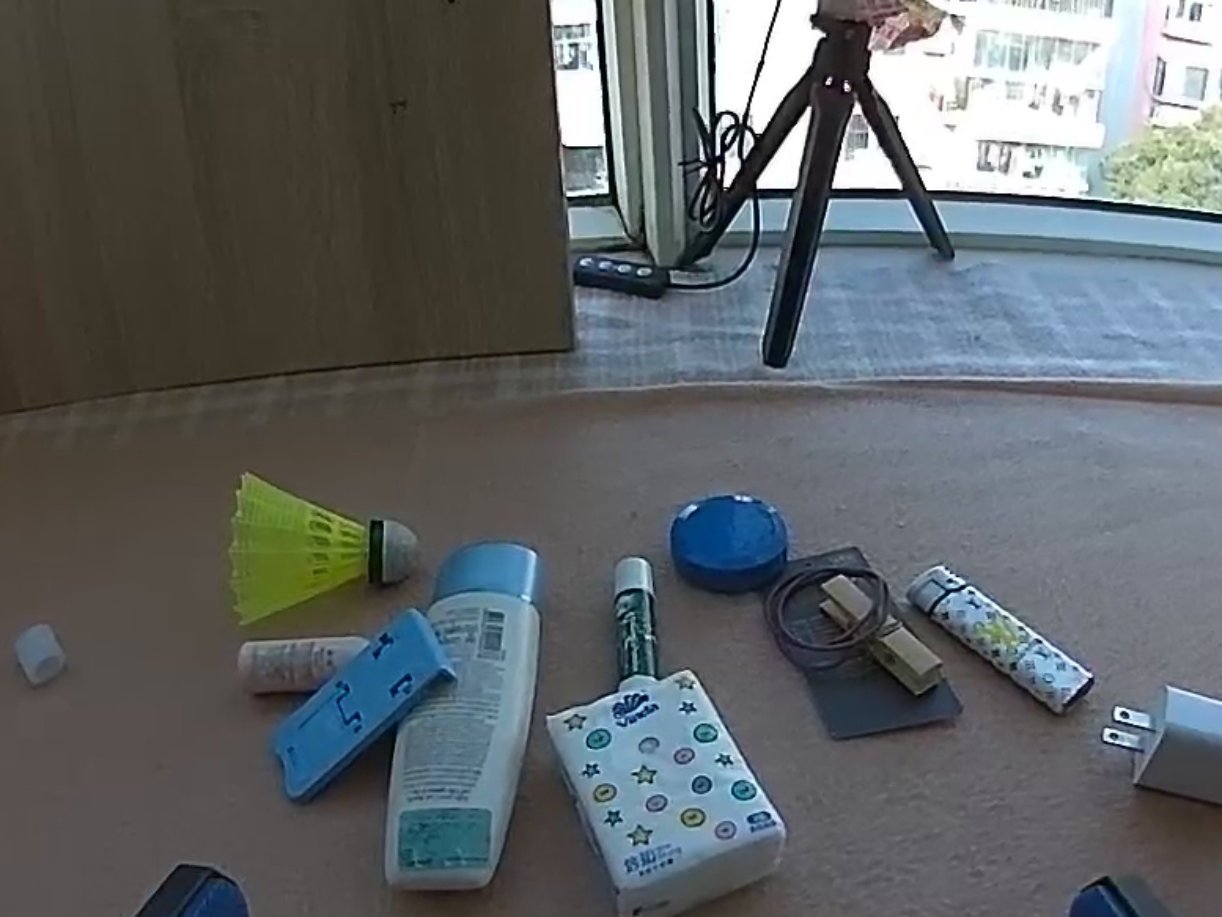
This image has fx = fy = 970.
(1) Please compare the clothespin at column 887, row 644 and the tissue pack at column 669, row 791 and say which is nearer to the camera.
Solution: The tissue pack
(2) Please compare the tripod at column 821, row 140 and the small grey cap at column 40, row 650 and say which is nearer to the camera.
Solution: The small grey cap
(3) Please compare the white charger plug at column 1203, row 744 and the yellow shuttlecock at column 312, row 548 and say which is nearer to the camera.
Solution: The white charger plug
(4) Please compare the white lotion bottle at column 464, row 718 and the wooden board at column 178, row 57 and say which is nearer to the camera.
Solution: The white lotion bottle
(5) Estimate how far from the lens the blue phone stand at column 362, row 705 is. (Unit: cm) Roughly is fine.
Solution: 34 cm
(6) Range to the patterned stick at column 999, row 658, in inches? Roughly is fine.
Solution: 14 in
